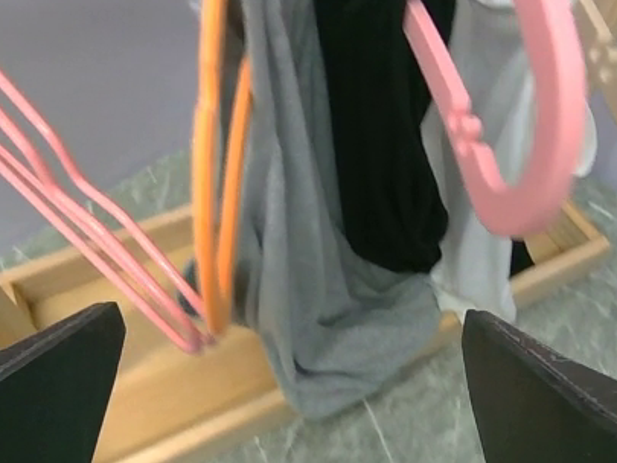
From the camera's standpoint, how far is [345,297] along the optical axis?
0.505 m

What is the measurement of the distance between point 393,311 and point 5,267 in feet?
1.366

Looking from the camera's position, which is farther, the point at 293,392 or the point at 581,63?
the point at 293,392

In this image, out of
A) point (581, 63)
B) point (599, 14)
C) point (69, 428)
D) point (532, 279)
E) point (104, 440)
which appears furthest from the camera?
point (532, 279)

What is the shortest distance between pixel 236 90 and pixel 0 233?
47.8 centimetres

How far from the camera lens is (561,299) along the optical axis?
625mm

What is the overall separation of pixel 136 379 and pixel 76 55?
0.313 m

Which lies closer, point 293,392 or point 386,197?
point 386,197

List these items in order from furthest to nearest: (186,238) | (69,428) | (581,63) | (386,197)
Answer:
(186,238) > (386,197) > (581,63) > (69,428)

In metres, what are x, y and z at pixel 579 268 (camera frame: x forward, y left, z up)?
(0.612, -0.282, -0.039)

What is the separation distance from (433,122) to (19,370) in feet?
1.081

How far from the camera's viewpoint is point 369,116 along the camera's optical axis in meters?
0.384

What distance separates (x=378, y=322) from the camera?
0.505 meters

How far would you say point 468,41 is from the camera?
0.394 m

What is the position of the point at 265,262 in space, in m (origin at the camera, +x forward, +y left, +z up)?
(0.370, 0.026, -0.020)

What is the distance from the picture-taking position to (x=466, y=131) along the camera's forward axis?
22.0 centimetres

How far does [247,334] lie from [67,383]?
18.80 inches

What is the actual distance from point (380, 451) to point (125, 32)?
0.469 meters

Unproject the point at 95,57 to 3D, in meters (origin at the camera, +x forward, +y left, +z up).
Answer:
(0.587, 0.208, 0.170)

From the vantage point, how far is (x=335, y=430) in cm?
54.1

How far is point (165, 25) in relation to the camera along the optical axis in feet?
2.039

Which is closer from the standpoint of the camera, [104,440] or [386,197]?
[386,197]

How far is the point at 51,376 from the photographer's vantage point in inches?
4.33
